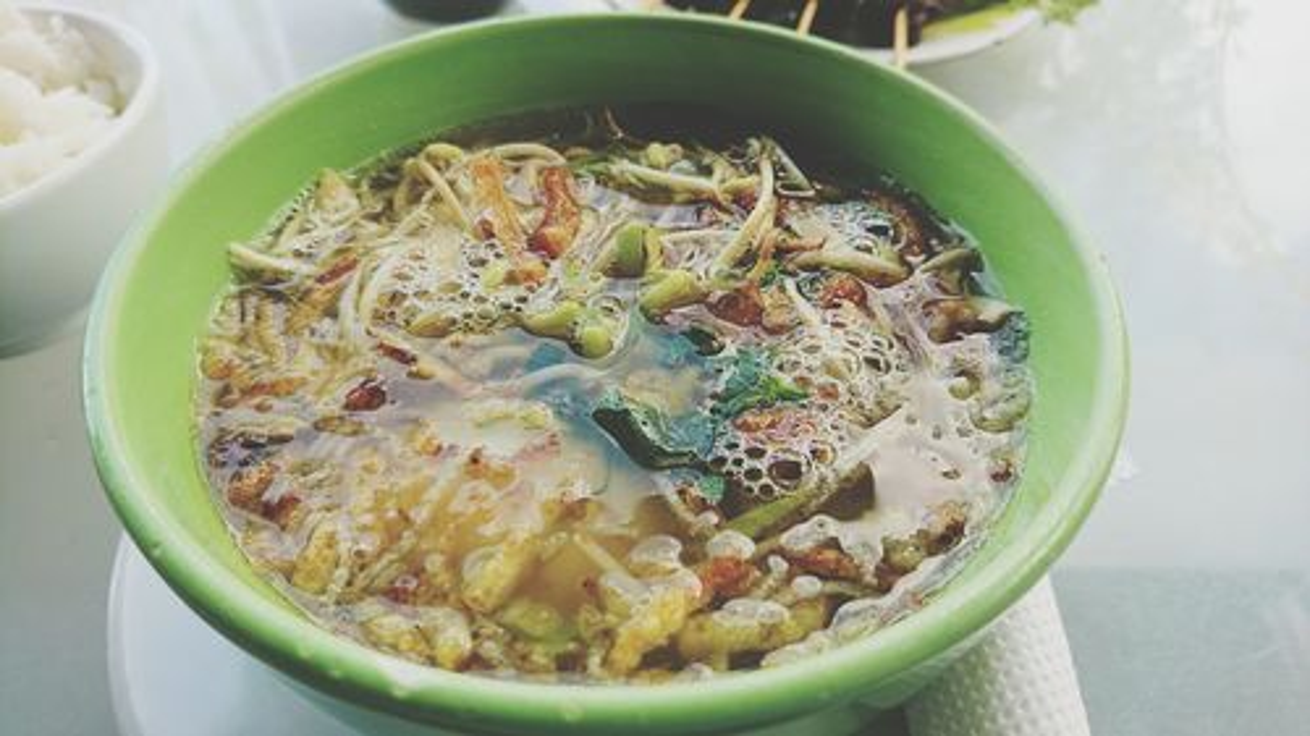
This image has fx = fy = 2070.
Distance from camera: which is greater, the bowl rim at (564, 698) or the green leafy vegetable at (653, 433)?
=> The green leafy vegetable.
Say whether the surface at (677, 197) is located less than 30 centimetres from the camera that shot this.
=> No.
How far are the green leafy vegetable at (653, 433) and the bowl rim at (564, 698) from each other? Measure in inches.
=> ~3.6 inches.
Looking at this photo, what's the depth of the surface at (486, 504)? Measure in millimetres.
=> ~404 millimetres.
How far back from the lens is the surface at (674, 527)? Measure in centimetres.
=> ~40.3 centimetres.
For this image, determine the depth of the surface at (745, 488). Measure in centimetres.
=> ~40.9 centimetres.
